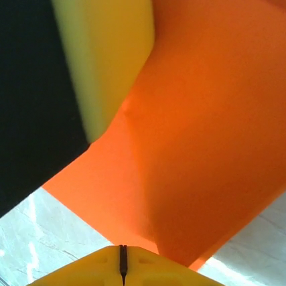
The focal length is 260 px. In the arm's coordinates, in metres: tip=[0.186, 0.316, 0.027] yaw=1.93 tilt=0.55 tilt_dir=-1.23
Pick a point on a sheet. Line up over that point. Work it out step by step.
Sheet: at (230, 134)
Where the gripper would land: (147, 231)
Error right in the picture: about 0.025 m
Error up in the picture: about 0.046 m
Picture right, in the arm's axes = (cos(yaw), sin(yaw)) = (cos(1.93), sin(1.93)) = (-0.352, 0.936)
Picture up, in the arm's axes = (-sin(yaw), cos(yaw)) = (-0.936, -0.352)
Move = error right * picture right + error up * picture up = 0.025 * (-0.352, 0.936) + 0.046 * (-0.936, -0.352) = (-0.052, 0.007) m
Target = tip + move = (0.186, 0.316) + (-0.052, 0.007) = (0.134, 0.323) m
Distance to move = sqrt((-0.052)^2 + 0.007^2) = 0.052 m
Lined up before moving (within 0.02 m)? 0.052 >= 0.02, so no
